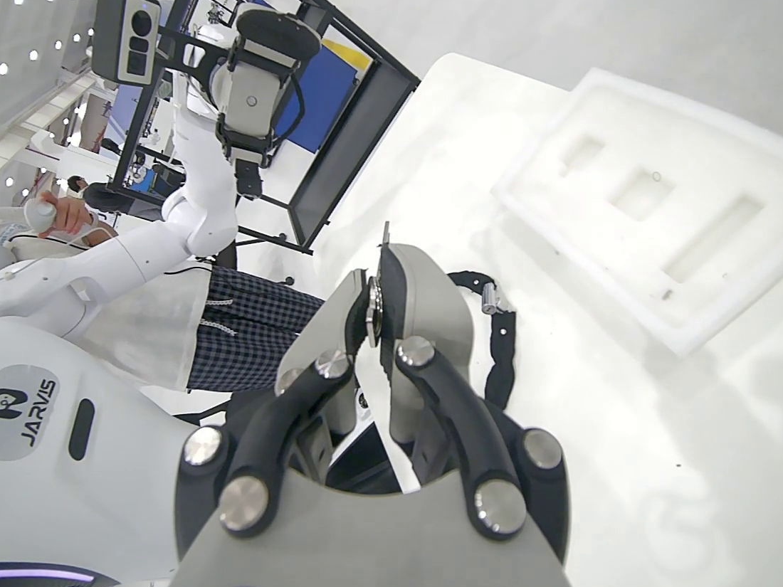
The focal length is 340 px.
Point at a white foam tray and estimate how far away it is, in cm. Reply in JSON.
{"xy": [687, 208], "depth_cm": 32.6}
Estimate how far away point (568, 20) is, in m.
1.254
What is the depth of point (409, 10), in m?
2.136
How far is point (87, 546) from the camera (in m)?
0.301
